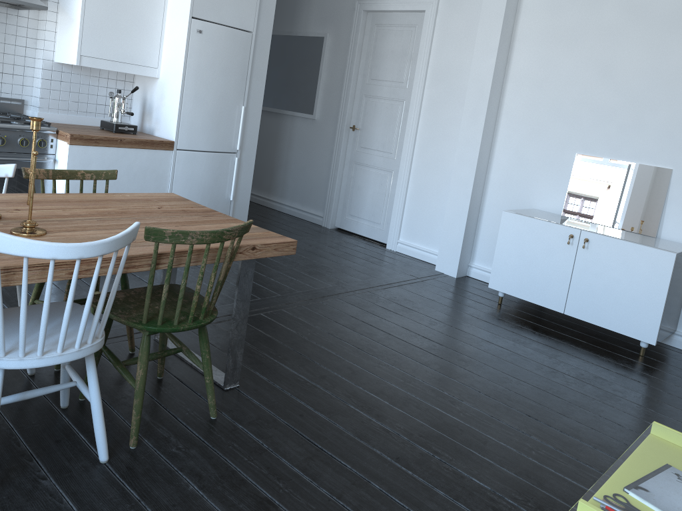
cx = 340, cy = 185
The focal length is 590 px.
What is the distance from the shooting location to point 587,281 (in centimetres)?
404

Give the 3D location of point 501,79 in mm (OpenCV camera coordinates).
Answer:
(1376, -913, 5037)

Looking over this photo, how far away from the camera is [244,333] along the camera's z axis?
104 inches

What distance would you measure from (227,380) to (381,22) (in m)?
4.38

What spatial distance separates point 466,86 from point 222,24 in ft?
7.28

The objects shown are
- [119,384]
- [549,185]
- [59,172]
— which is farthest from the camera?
[549,185]

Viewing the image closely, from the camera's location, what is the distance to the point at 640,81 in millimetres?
4341

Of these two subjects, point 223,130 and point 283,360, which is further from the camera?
point 223,130

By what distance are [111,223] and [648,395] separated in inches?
117

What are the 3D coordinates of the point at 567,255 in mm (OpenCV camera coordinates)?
(1595, 491, 4137)

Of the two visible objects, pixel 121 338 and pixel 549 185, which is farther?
pixel 549 185

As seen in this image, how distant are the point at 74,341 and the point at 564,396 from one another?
7.98 feet

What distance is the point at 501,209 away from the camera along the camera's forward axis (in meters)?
5.08

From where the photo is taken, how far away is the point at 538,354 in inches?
143

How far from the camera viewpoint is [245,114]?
4.96 metres

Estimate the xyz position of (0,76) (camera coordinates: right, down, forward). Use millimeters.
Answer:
(-2469, -794, 4251)

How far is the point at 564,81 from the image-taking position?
4.72 m

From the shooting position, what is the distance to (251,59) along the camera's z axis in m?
4.81

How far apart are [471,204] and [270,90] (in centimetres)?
312

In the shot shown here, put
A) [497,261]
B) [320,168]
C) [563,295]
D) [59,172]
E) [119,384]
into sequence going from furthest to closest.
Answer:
[320,168]
[497,261]
[563,295]
[59,172]
[119,384]

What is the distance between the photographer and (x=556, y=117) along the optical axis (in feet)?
15.6

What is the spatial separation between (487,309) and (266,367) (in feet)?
6.84
